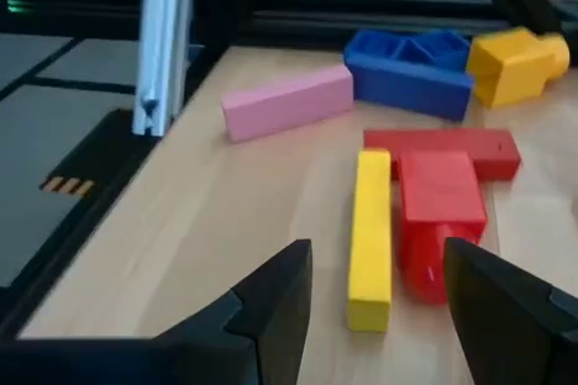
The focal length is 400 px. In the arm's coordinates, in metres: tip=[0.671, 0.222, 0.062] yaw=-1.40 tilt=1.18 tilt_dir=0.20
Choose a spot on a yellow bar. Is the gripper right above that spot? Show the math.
Yellow bar: pixel (371, 238)
Where the gripper would land: (380, 310)
Gap right in the image ≈ -0.001 m
Gap up in the image ≈ 0.023 m
Image right, in the arm's axes = (cos(yaw), sin(yaw)) = (cos(-1.40), sin(-1.40)) = (0.170, -0.985)
Image up, in the arm's axes = (-sin(yaw), cos(yaw)) = (0.985, 0.170)
Move = gap right × image right + gap up × image up = -0.001 × (0.170, -0.985) + 0.023 × (0.985, 0.170) = (0.022, 0.005) m
Goal = tip + move = (0.671, 0.222) + (0.022, 0.005) = (0.693, 0.227) m
Distance to move = √(0.022² + 0.005²) = 0.023 m
Lined up (within 0.02 m)? 0.023 ≥ 0.02, so no
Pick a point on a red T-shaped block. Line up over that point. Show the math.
Red T-shaped block: pixel (442, 195)
Where the gripper would land: (380, 310)
Gap right in the image ≈ 0.026 m
Gap up in the image ≈ 0.037 m
Image right, in the arm's axes = (cos(yaw), sin(yaw)) = (cos(-1.40), sin(-1.40)) = (0.170, -0.985)
Image up, in the arm's axes = (-sin(yaw), cos(yaw)) = (0.985, 0.170)
Move = gap right × image right + gap up × image up = 0.026 × (0.170, -0.985) + 0.037 × (0.985, 0.170) = (0.041, -0.019) m
Goal = tip + move = (0.671, 0.222) + (0.041, -0.019) = (0.712, 0.203) m
Distance to move = √(0.041² + (-0.019)²) = 0.045 m
Already lined up (within 0.02 m)? 0.045 ≥ 0.02, so no
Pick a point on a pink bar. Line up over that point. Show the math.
Pink bar: pixel (289, 99)
Where the gripper would land: (380, 310)
Gap right in the image ≈ -0.040 m
Gap up in the image ≈ 0.123 m
Image right, in the arm's axes = (cos(yaw), sin(yaw)) = (cos(-1.40), sin(-1.40)) = (0.170, -0.985)
Image up, in the arm's axes = (-sin(yaw), cos(yaw)) = (0.985, 0.170)
Move = gap right × image right + gap up × image up = -0.040 × (0.170, -0.985) + 0.123 × (0.985, 0.170) = (0.114, 0.060) m
Goal = tip + move = (0.671, 0.222) + (0.114, 0.060) = (0.785, 0.282) m
Distance to move = √(0.114² + 0.060²) = 0.129 m
Already lined up (within 0.02 m)? 0.129 ≥ 0.02, so no
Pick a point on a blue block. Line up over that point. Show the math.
Blue block: pixel (418, 59)
Where the gripper would land: (380, 310)
Gap right in the image ≈ 0.035 m
Gap up in the image ≈ 0.162 m
Image right, in the arm's axes = (cos(yaw), sin(yaw)) = (cos(-1.40), sin(-1.40)) = (0.170, -0.985)
Image up, in the arm's axes = (-sin(yaw), cos(yaw)) = (0.985, 0.170)
Move = gap right × image right + gap up × image up = 0.035 × (0.170, -0.985) + 0.162 × (0.985, 0.170) = (0.166, -0.007) m
Goal = tip + move = (0.671, 0.222) + (0.166, -0.007) = (0.837, 0.215) m
Distance to move = √(0.166² + (-0.007)²) = 0.166 m
Already lined up (within 0.02 m)? 0.166 ≥ 0.02, so no
